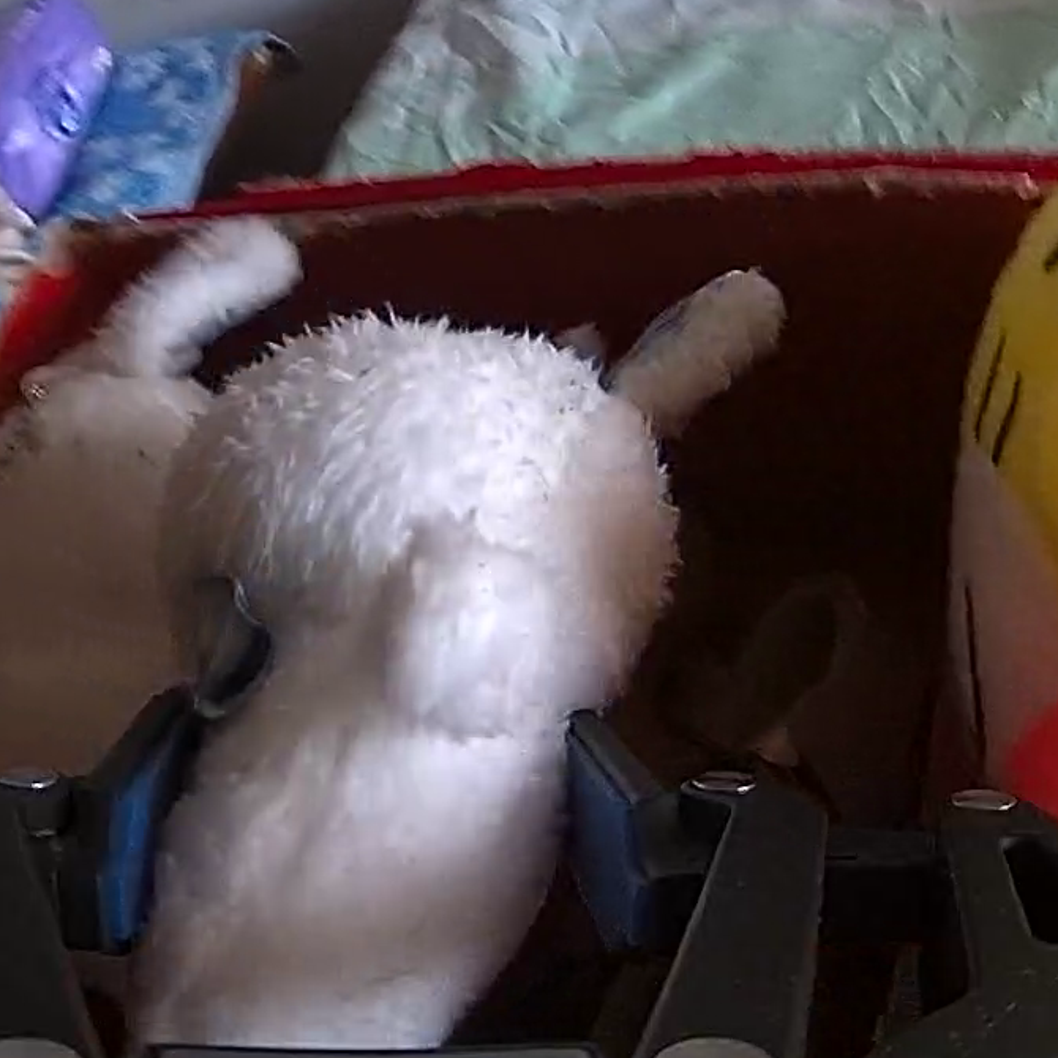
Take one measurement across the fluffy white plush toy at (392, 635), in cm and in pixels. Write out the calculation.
True span ≈ 4.8 cm
Opposite edges: (162, 539), (575, 711)
Span in the image = sqrt((575 - 162)^2 + (711 - 539)^2) = 447 px
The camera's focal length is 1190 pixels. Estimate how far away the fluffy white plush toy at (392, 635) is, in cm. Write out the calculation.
Depth = focal length * true span / span in the image = 1190 * 4.8 / 447 = 12.8 cm
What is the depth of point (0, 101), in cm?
52.9
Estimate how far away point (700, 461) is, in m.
0.26
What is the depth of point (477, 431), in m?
0.12
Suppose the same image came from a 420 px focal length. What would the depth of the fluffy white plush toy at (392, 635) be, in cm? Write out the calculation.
Depth = focal length * true span / span in the image = 420 * 4.8 / 447 = 4.5 cm
